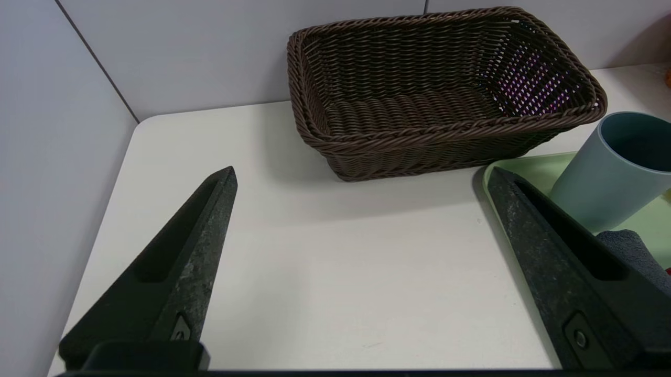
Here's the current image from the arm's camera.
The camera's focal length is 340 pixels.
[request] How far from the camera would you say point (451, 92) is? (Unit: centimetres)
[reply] It's 46.2 centimetres away.
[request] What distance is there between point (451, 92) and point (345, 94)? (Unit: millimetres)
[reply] Around 145 millimetres.
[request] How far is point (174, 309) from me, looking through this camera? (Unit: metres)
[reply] Estimated at 0.071 metres.
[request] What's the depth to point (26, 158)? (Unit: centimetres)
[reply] Point (26, 158) sits about 29.9 centimetres away.
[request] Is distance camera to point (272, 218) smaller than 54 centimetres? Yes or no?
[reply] yes
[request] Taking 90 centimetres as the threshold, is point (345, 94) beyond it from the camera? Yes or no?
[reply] no
